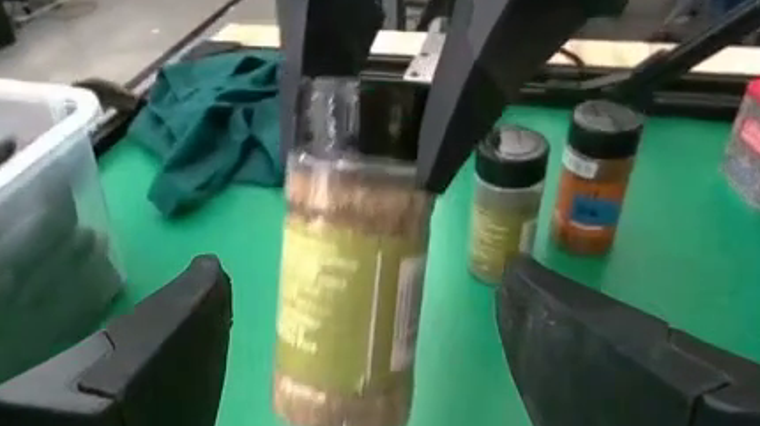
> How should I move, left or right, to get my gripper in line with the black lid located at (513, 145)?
Right.
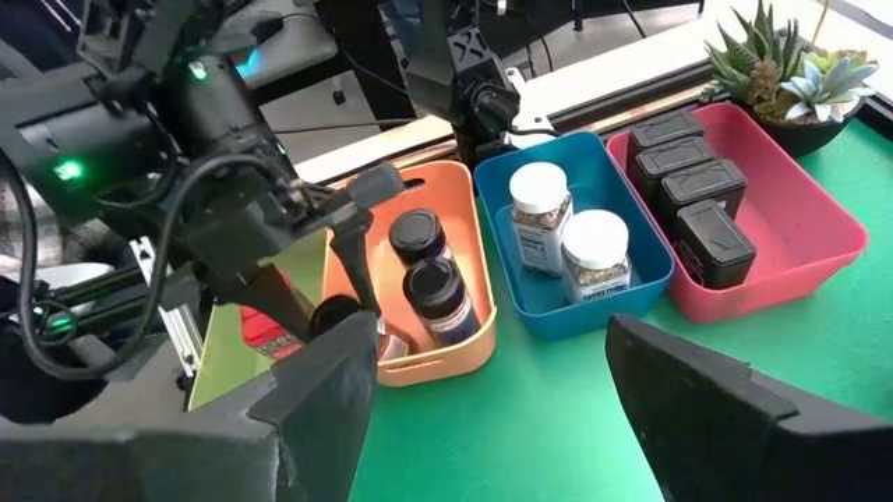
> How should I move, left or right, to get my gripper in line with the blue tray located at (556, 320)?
Right.
